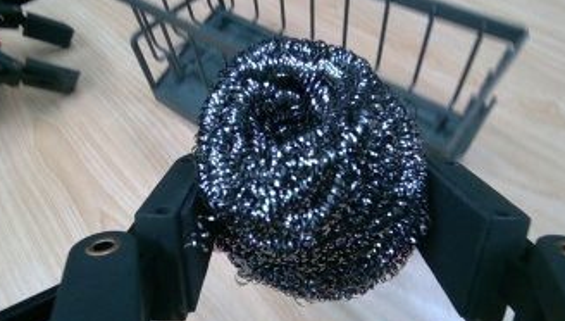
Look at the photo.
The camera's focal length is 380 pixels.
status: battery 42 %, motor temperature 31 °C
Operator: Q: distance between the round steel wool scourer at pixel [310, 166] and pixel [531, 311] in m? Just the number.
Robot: 0.047
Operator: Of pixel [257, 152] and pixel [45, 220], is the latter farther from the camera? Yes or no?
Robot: yes
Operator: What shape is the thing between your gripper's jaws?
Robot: Roughly round, like a ball
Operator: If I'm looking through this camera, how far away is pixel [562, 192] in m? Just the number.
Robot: 0.240
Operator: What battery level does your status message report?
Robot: 42 %
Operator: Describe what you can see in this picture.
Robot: A shiny, curly metal scourer sits between two black gripper jaws, with a dark wire basket behind it on a pale wood-grain surface.
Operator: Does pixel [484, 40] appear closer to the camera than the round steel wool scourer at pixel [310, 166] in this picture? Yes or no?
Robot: no
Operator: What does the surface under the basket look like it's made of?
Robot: It looks like light-coloured wood or a wood-effect material.
